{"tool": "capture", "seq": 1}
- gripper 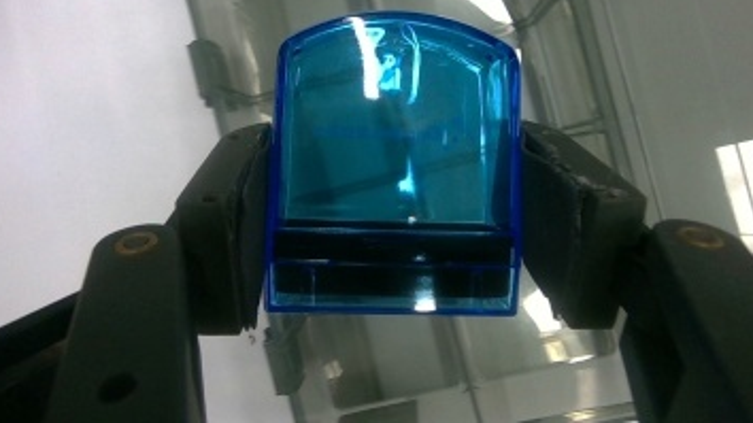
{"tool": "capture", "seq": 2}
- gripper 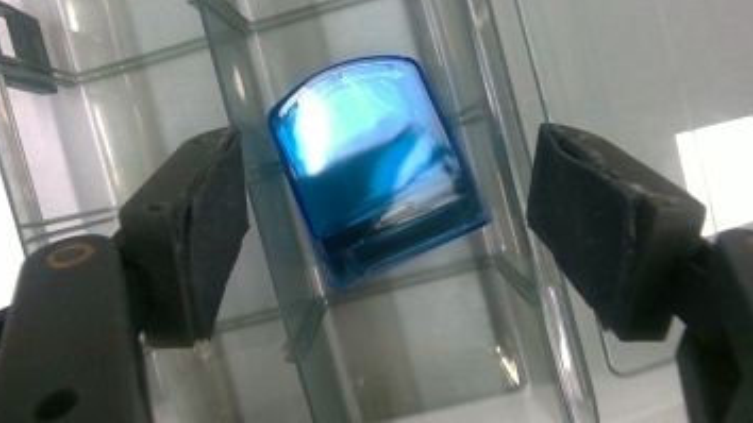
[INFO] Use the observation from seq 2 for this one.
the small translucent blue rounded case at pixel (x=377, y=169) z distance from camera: 135 mm
